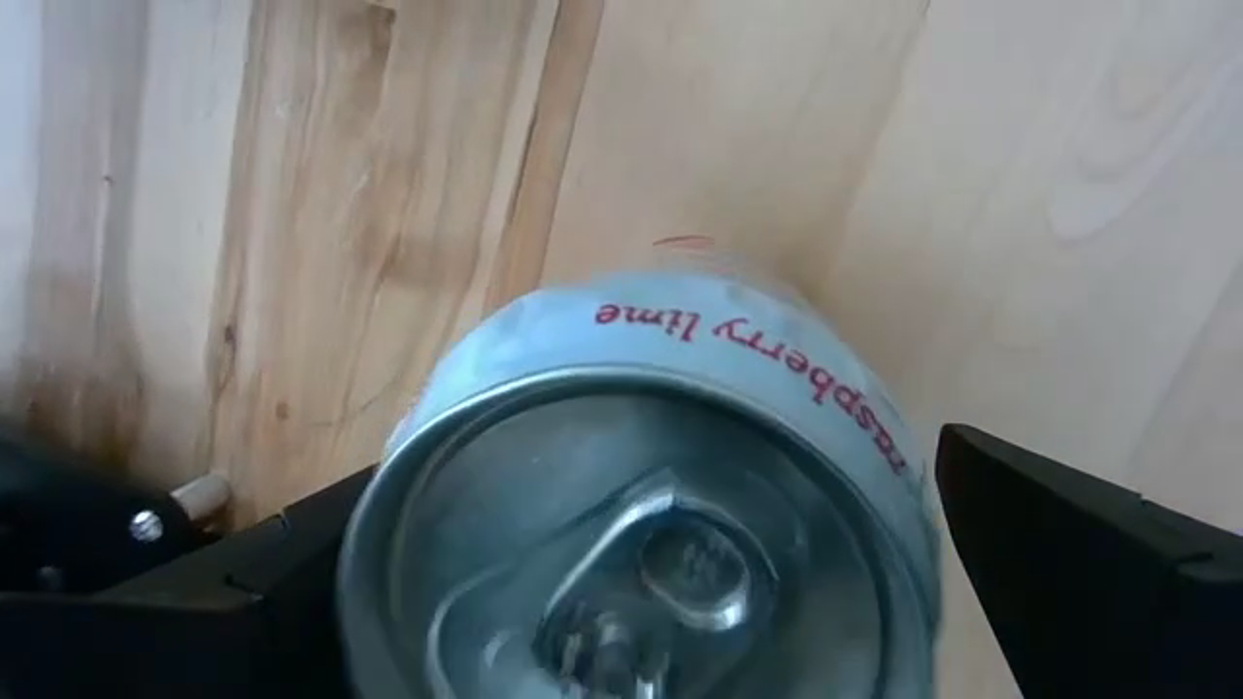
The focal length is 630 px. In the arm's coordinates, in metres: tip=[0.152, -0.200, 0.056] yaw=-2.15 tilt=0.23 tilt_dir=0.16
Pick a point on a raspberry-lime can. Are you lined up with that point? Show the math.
Raspberry-lime can: pixel (651, 507)
Going straight down, the gripper lands at: (683, 464)
Offset right in the picture ~ -0.001 m
Offset up in the picture ~ 0.010 m (measured in the arm's xy plane; from this camera angle, the point appears below the landing spot)
Picture right, in the arm's axes = (cos(yaw), sin(yaw)) = (cos(-2.15), sin(-2.15)) = (-0.547, -0.837)
Picture up, in the arm's axes = (-sin(yaw), cos(yaw)) = (0.837, -0.547)
Move = offset right * picture right + offset up * picture up = -0.001 * (-0.547, -0.837) + 0.010 * (0.837, -0.547) = (0.009, -0.005) m
Target = tip + move = (0.152, -0.200) + (0.009, -0.005) = (0.161, -0.205) m
Length of the move = sqrt(0.009**2 + (-0.005)**2) = 0.010 m
Lined up (within 0.02 m)? 0.010 < 0.02, so yes
